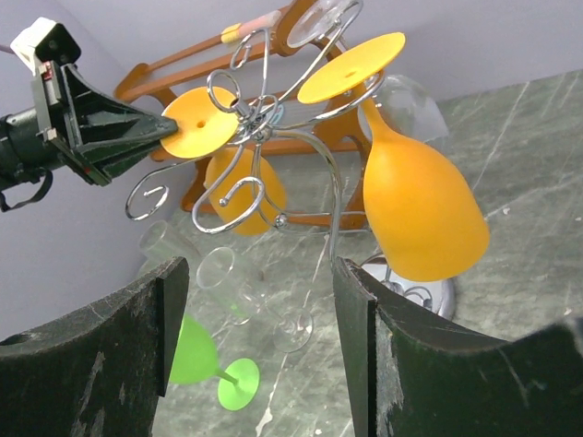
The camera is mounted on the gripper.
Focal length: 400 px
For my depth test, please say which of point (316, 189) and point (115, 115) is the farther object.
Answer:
point (316, 189)
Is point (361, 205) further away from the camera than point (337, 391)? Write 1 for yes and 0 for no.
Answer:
1
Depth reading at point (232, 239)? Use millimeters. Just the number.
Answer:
808
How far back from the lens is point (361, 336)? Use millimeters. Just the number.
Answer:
101
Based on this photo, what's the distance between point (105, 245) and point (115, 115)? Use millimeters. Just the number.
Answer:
631
